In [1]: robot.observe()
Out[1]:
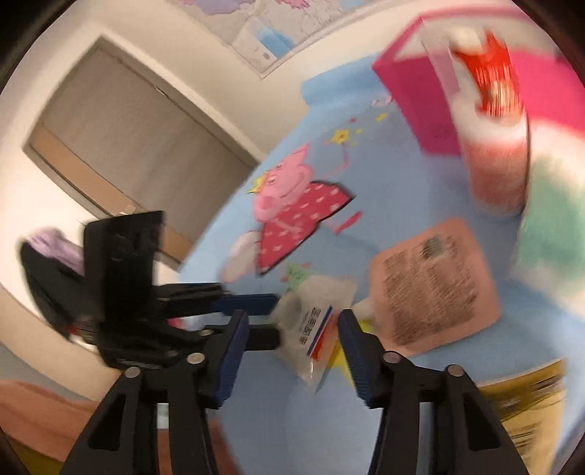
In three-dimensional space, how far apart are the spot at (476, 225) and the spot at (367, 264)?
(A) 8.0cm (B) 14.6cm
(A) 8.0cm
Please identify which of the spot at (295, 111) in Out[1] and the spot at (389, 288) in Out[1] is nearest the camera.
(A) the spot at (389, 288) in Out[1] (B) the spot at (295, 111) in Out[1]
(A) the spot at (389, 288) in Out[1]
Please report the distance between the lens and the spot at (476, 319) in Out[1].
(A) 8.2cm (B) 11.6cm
(A) 8.2cm
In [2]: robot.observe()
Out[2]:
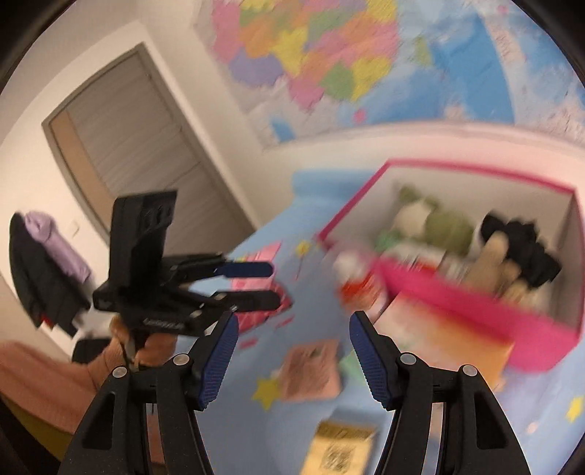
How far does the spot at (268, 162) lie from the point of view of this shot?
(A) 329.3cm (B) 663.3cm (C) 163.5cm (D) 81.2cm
(D) 81.2cm
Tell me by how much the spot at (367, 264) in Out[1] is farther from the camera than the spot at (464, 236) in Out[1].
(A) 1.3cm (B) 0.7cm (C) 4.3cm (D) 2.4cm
(C) 4.3cm
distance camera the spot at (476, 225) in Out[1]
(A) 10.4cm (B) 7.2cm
(A) 10.4cm
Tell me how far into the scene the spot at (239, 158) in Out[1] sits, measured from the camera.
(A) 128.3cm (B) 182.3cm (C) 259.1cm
(A) 128.3cm
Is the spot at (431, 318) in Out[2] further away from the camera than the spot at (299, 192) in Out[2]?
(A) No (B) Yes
(A) No
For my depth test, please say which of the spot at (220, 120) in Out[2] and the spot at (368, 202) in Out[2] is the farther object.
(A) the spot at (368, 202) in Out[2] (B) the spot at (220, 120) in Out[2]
(B) the spot at (220, 120) in Out[2]
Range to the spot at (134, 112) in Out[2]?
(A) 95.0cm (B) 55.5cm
(A) 95.0cm
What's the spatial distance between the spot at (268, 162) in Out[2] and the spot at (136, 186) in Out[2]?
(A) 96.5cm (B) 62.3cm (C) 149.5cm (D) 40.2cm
(A) 96.5cm
